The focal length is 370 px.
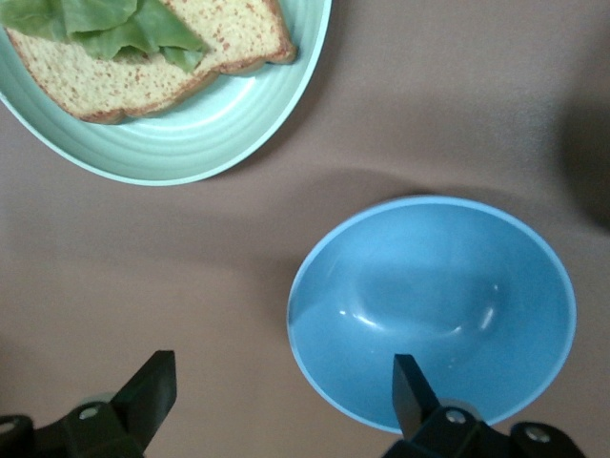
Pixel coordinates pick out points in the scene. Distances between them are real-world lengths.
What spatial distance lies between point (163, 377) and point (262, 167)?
12.9 cm

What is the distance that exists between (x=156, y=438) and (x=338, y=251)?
247 mm

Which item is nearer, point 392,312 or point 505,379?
point 505,379

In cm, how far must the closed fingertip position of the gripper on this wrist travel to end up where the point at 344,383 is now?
6.2

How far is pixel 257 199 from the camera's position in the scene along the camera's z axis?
0.230m

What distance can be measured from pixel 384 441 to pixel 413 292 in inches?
5.18

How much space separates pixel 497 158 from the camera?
201mm

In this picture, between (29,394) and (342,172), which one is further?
(29,394)

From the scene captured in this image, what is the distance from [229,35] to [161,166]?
0.269ft

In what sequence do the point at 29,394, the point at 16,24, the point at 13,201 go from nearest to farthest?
the point at 16,24 < the point at 13,201 < the point at 29,394

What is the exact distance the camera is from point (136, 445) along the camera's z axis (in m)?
0.085

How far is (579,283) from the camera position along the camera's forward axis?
0.218 metres

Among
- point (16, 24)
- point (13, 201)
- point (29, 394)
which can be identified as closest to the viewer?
point (16, 24)

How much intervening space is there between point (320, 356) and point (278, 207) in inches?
3.60

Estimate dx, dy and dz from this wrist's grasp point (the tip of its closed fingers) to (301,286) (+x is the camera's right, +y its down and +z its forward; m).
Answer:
(0.007, -0.035, 0.022)

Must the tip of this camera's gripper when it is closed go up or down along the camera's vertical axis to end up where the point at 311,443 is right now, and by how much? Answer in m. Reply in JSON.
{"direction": "down", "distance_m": 0.104}

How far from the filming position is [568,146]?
19.4 centimetres

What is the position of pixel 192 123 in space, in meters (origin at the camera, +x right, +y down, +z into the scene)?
(-0.067, -0.064, 0.214)

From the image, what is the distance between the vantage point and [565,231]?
0.684ft

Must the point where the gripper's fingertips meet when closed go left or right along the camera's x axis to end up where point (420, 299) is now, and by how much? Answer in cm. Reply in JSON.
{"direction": "right", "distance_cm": 8.1}

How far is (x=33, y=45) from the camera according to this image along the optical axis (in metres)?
0.193

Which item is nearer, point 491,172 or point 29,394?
point 491,172

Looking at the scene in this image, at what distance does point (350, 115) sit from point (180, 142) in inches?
3.91

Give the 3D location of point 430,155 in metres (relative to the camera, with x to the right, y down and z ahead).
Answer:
(0.068, -0.044, 0.206)

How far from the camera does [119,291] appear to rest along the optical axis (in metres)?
0.269

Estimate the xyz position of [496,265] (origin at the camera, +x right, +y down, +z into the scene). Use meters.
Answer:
(0.104, 0.018, 0.203)

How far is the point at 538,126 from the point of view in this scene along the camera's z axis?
0.192 meters
